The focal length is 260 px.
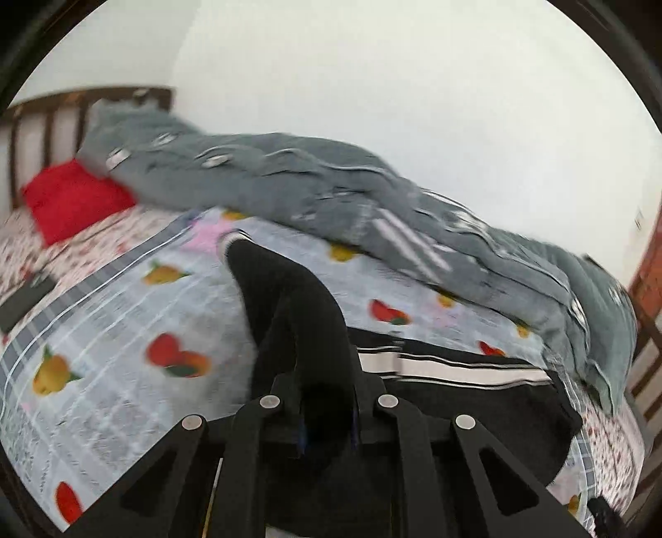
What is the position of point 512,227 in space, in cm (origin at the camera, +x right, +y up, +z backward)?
(63.0, 20.3, -67.8)

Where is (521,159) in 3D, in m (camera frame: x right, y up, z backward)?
(0.627, 0.412, -0.559)

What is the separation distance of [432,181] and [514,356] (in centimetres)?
54.7

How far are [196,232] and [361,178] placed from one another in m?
0.355

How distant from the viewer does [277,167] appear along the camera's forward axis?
0.514m

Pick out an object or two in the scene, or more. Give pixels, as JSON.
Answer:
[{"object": "red pillow", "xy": [70, 199]}]

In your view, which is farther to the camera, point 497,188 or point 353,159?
point 497,188

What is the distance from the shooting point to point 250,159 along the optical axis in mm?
508

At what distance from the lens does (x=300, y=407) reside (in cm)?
7.7

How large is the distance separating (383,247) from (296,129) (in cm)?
52.4

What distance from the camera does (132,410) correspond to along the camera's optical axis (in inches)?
6.61

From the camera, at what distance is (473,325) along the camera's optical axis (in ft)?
1.549

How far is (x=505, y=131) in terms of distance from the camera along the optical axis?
1.758 feet

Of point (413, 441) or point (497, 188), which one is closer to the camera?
point (413, 441)

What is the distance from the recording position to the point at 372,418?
0.072m

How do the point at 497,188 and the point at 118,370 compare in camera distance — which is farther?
the point at 497,188

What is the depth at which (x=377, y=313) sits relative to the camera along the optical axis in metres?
0.423

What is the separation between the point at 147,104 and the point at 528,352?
4.669ft
